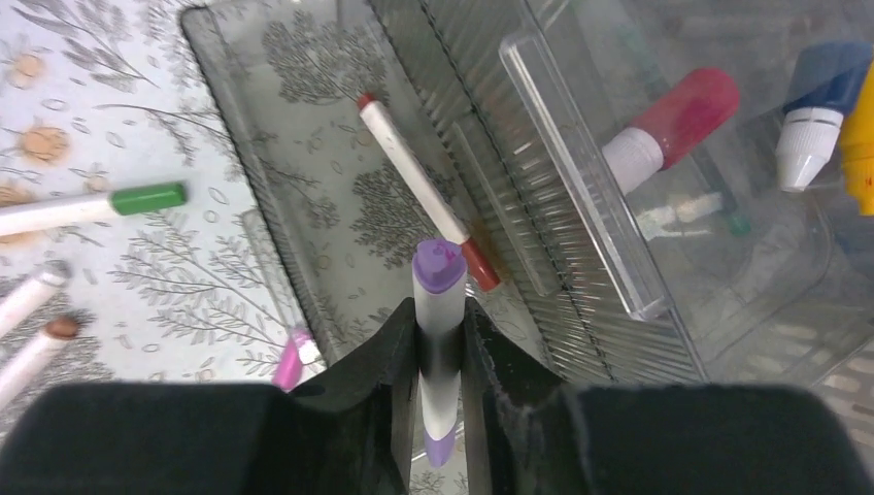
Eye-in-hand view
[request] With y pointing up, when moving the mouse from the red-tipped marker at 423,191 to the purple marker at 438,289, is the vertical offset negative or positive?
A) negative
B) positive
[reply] A) negative
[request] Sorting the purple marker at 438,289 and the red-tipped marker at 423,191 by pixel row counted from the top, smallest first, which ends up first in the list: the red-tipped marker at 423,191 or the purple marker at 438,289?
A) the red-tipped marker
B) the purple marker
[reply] A) the red-tipped marker
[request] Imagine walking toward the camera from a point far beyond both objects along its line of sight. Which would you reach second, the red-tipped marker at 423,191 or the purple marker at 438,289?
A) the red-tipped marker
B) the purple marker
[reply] B) the purple marker
